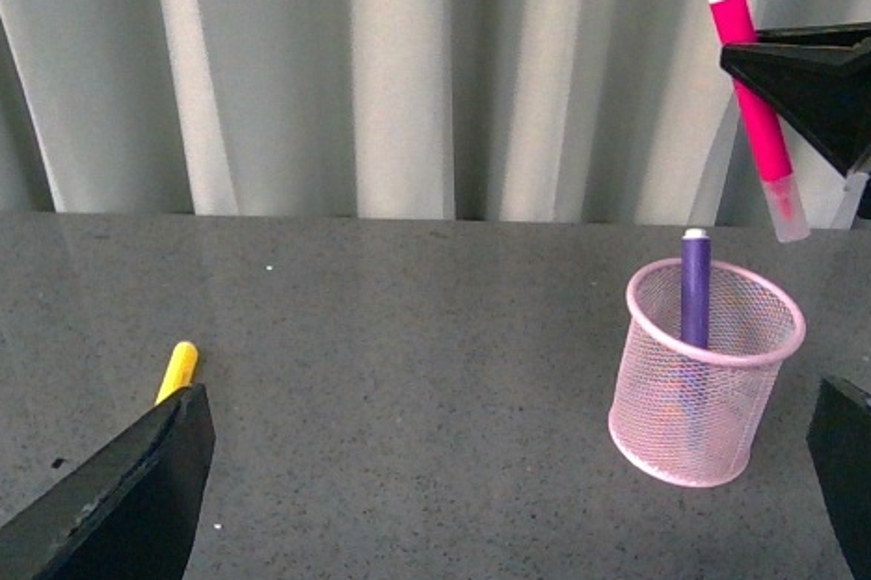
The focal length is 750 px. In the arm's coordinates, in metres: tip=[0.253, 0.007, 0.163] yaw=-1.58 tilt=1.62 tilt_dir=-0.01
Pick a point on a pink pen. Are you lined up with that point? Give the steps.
Pink pen: pixel (756, 105)
Spot straight below the gripper: below the picture
Error right in the picture ~ 0.132 m
Error up in the picture ~ 0.234 m
Picture right, in the arm's axes = (cos(yaw), sin(yaw)) = (cos(-1.58), sin(-1.58)) = (-0.009, -1.000)
Picture up, in the arm's axes = (-sin(yaw), cos(yaw)) = (1.000, -0.009)
Move = error right * picture right + error up * picture up = 0.132 * (-0.009, -1.000) + 0.234 * (1.000, -0.009) = (0.233, -0.134) m
Goal = tip + move = (0.253, 0.007) + (0.233, -0.134) = (0.486, -0.127) m
Length of the move = sqrt(0.233**2 + (-0.134)**2) = 0.269 m
Lined up (within 0.02 m)? 0.269 >= 0.02, so no
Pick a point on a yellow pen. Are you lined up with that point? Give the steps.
Yellow pen: pixel (174, 369)
Spot straight below the gripper: below the picture
Error right in the picture ~ -0.165 m
Error up in the picture ~ 0.297 m
Picture right, in the arm's axes = (cos(yaw), sin(yaw)) = (cos(-1.58), sin(-1.58)) = (-0.009, -1.000)
Picture up, in the arm's axes = (-sin(yaw), cos(yaw)) = (1.000, -0.009)
Move = error right * picture right + error up * picture up = -0.165 * (-0.009, -1.000) + 0.297 * (1.000, -0.009) = (0.298, 0.162) m
Goal = tip + move = (0.253, 0.007) + (0.298, 0.162) = (0.551, 0.169) m
Length of the move = sqrt(0.298**2 + 0.162**2) = 0.339 m
Lined up (within 0.02 m)? 0.339 >= 0.02, so no
